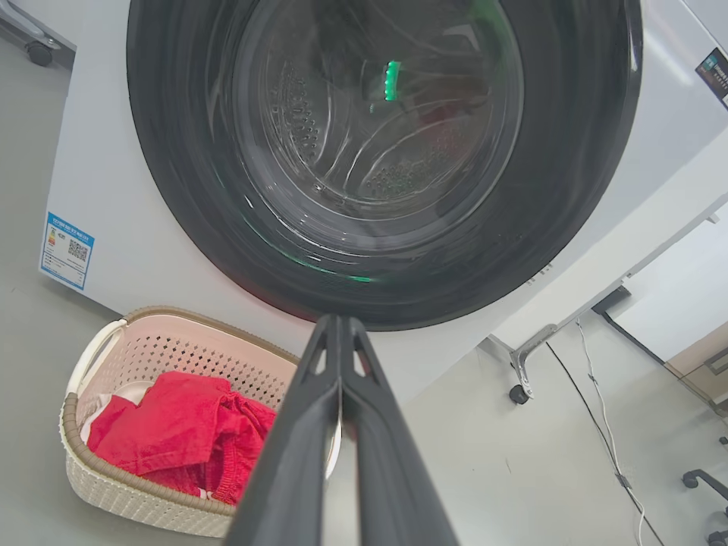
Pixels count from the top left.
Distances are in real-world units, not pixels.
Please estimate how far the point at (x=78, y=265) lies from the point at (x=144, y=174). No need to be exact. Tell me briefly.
Estimated: 181 millimetres.
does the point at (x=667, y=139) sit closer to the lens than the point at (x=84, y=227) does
yep
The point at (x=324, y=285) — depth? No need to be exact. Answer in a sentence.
Its depth is about 438 millimetres.
